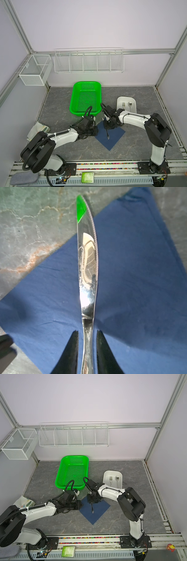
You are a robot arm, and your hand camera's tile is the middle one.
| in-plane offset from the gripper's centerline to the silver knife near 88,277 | 0.2 cm to the right; 4.7 cm up |
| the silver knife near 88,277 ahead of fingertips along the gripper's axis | 1.7 cm |
